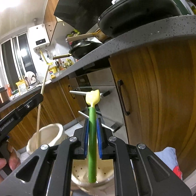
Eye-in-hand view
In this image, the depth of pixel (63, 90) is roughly 1.247m.
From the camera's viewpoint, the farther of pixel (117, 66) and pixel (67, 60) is pixel (67, 60).
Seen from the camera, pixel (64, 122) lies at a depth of 1.324m.
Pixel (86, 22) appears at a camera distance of 0.841m.
